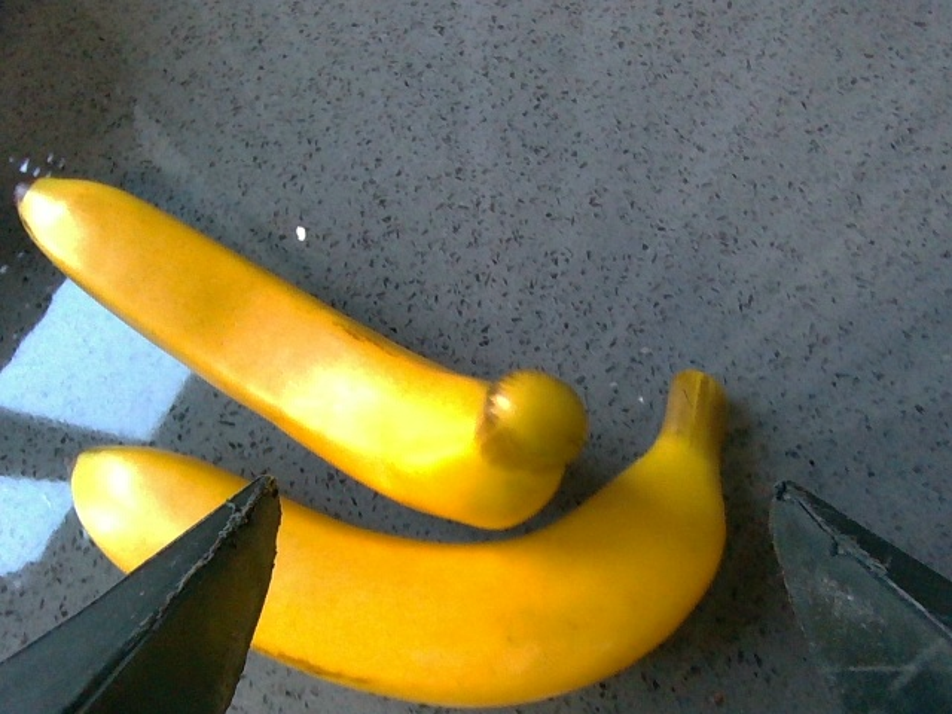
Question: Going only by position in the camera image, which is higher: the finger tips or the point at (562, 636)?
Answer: The finger tips

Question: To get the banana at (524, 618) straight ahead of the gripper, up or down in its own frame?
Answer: Down

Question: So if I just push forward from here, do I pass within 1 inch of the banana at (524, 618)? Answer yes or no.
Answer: No

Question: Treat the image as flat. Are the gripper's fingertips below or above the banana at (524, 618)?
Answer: Above

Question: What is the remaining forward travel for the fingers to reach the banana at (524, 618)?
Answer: 0.012 metres

